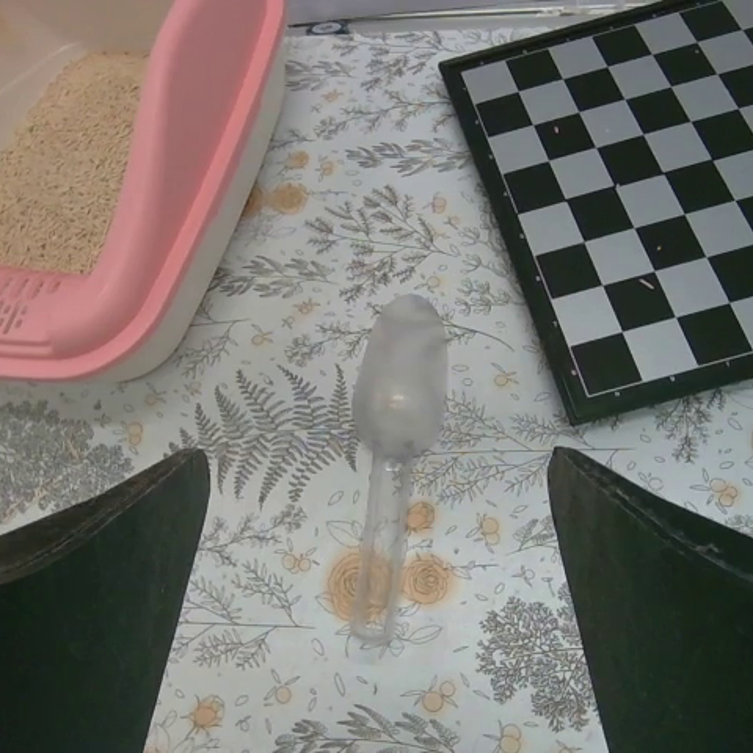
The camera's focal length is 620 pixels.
If the hand keeps moving straight where it points, how far until the fingertips are level with the scoop at pixel x=399, y=385? No need to be exact. -> 7 inches
which way to nudge the arm for the scoop at pixel x=399, y=385, left or right -> Right
